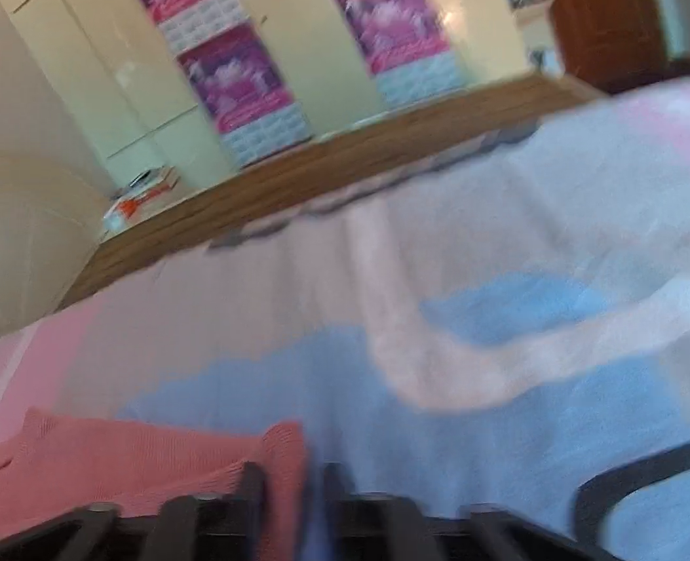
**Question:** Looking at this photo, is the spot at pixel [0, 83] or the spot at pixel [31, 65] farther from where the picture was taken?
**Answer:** spot at pixel [31, 65]

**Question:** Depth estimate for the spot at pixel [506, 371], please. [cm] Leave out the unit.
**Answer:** 15.9

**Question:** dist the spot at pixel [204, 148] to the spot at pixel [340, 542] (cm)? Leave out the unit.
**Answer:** 240.8

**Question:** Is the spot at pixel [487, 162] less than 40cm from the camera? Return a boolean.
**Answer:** True

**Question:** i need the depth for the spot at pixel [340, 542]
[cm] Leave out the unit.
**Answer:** 8.6

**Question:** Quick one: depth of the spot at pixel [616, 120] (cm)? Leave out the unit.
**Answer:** 27.3

